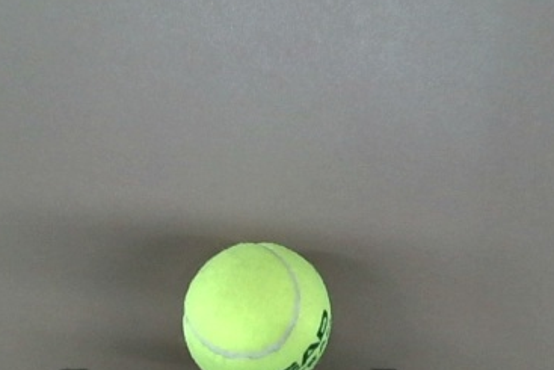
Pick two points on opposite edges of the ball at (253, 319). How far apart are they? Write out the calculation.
Physical size ≈ 6.5 cm
Opposite edges: (181, 319), (331, 319)
Apparent size = 331 − 181 = 150 px
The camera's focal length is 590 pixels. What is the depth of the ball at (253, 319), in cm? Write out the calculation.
Distance from the camera = focal length × physical size / apparent size = 590 × 6.5 / 150 = 25.6 cm
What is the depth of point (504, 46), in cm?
28.2
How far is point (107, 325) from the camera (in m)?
0.296
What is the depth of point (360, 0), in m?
0.281
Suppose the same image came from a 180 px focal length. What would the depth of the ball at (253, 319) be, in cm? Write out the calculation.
Distance from the camera = focal length × physical size / apparent size = 180 × 6.5 / 150 = 7.8 cm
